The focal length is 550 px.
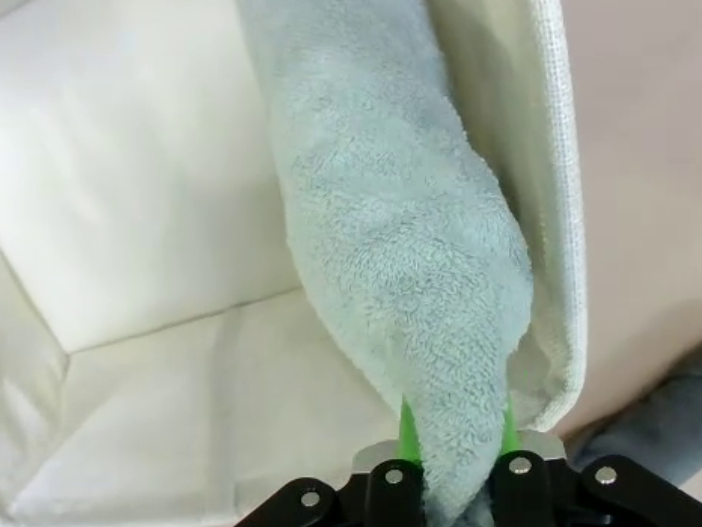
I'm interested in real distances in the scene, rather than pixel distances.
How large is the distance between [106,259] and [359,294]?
0.200m

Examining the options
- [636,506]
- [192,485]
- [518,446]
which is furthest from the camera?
[192,485]

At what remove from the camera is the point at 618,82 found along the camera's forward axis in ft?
0.867

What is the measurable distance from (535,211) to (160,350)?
8.29 inches

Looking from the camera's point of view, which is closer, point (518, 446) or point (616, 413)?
point (518, 446)

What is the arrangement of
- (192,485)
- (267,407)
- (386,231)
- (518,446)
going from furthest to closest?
(267,407)
(192,485)
(386,231)
(518,446)

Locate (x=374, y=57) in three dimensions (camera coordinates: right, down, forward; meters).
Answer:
(0.007, -0.067, 0.169)

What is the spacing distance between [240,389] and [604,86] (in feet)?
0.803

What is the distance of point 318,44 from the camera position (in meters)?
0.171

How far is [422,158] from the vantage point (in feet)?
0.485

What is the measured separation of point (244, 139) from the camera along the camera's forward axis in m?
0.261

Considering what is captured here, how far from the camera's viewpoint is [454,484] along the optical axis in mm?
109

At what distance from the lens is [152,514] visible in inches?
7.93

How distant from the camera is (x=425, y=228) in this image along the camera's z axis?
138 millimetres

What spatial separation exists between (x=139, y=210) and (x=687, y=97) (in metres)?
0.318

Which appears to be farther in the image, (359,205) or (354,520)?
(359,205)

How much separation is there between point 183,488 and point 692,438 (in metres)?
0.342

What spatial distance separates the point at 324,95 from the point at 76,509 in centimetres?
20.6

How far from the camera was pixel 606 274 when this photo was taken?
12.91 inches

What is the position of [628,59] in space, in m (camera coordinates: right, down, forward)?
(0.151, -0.113, 0.258)

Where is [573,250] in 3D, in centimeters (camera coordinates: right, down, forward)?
(6.3, -0.4, 14.5)

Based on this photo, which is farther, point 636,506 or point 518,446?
point 518,446

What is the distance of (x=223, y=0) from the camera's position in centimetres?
22.7
